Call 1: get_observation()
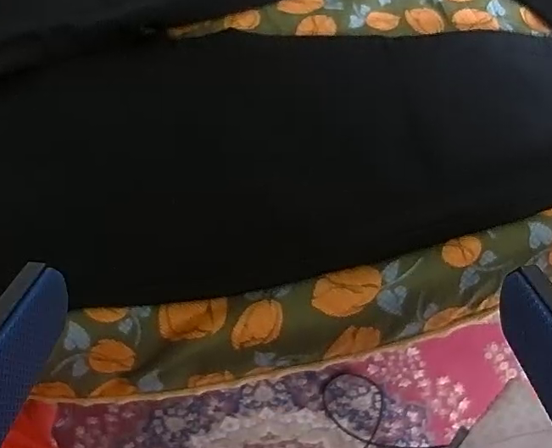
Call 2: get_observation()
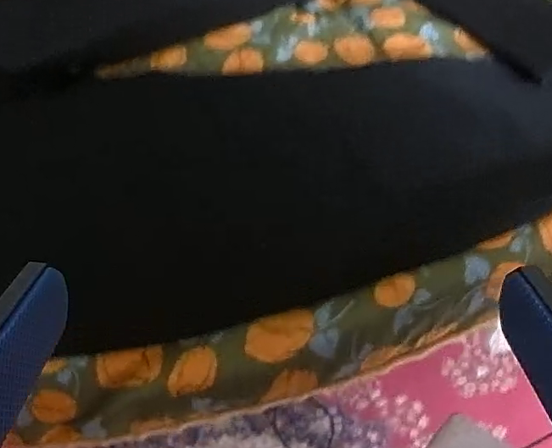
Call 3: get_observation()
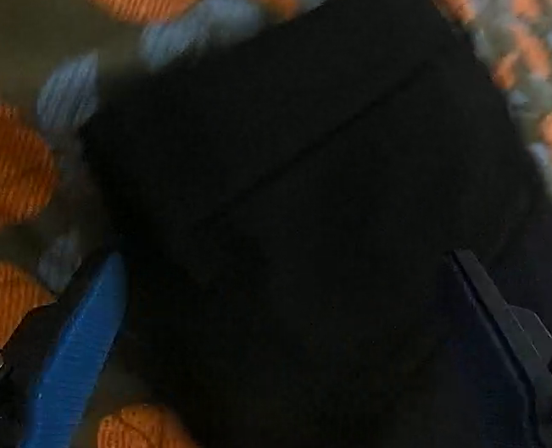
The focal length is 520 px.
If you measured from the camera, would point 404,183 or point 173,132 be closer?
point 173,132
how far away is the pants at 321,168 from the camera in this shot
around 139 millimeters
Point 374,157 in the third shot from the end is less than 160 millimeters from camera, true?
nope
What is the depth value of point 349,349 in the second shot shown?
around 319 millimeters
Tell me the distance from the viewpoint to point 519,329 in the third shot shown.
around 86 millimeters
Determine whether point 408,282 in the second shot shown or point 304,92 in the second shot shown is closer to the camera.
point 408,282 in the second shot shown
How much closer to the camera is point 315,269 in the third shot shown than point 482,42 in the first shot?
264 millimeters
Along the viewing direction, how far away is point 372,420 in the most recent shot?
around 140 millimeters
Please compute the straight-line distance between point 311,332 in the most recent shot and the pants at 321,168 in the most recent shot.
around 43 millimeters
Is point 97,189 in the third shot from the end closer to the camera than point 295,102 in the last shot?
nope
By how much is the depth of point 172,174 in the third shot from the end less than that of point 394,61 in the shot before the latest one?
57 millimeters
